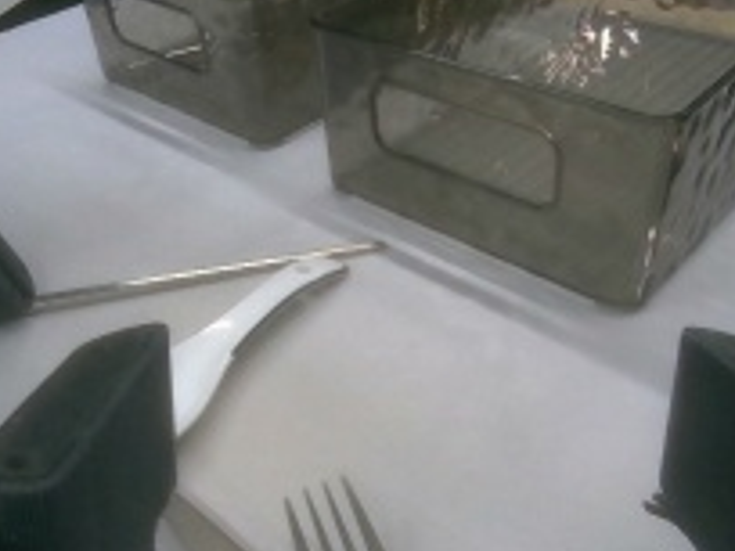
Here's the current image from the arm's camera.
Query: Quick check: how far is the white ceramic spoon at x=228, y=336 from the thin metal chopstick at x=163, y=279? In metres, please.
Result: roughly 0.050 m
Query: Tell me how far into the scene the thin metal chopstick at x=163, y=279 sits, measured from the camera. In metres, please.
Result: roughly 0.310 m
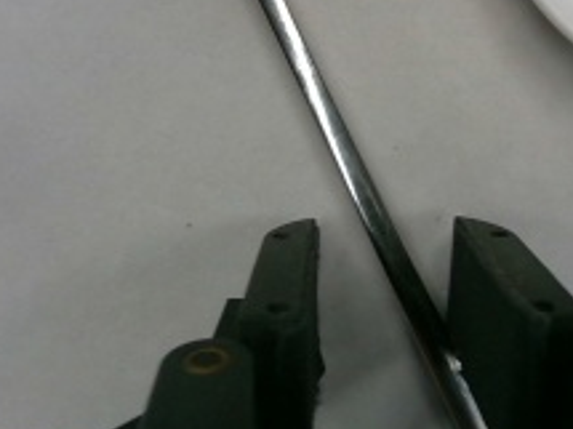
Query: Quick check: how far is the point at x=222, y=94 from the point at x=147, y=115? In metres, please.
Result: roughly 0.015 m
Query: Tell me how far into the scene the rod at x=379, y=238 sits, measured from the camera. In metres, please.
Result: roughly 0.110 m
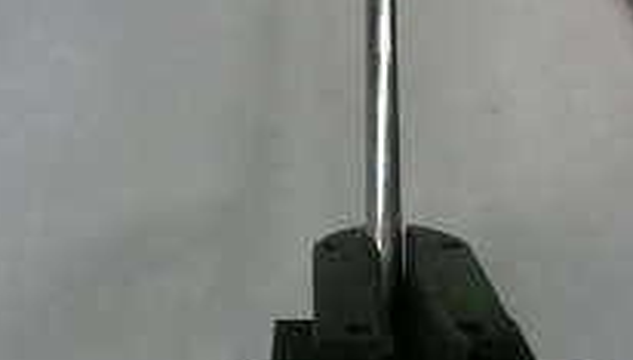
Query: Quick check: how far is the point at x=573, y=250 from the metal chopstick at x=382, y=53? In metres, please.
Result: roughly 0.057 m
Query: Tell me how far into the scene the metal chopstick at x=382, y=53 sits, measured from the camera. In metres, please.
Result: roughly 0.139 m
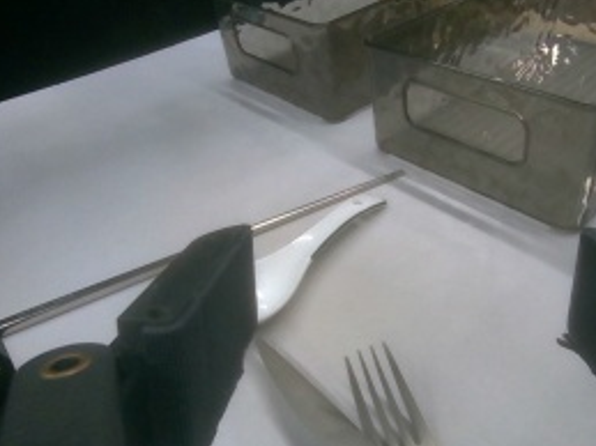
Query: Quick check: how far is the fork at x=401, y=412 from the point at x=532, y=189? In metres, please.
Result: roughly 0.138 m
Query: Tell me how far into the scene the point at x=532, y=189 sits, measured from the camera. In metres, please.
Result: roughly 0.253 m
